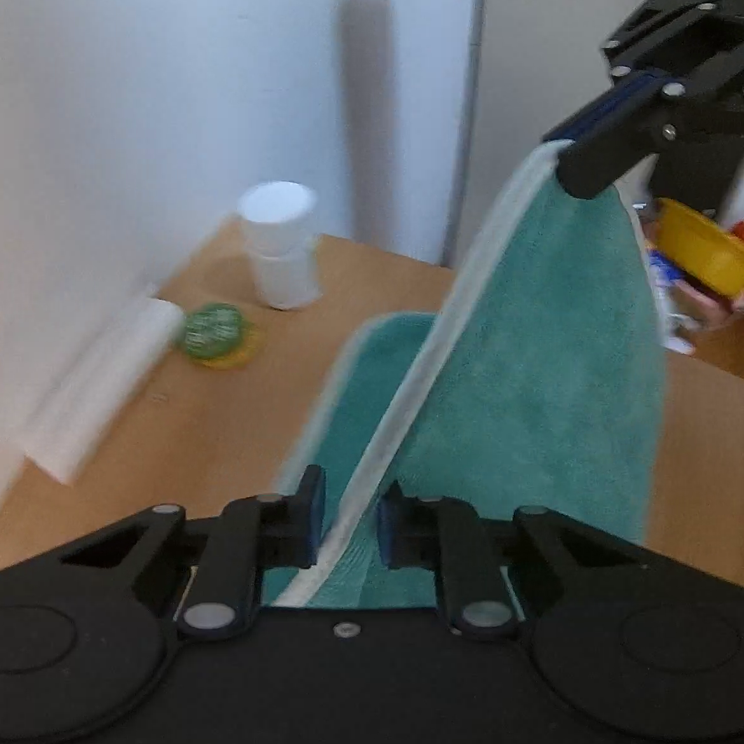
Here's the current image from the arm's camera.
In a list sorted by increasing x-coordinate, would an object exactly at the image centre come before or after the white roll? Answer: after
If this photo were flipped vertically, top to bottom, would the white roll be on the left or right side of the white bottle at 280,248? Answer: left
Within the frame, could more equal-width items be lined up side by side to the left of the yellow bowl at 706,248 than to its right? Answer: yes
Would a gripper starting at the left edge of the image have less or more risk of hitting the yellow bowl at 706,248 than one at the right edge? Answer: less
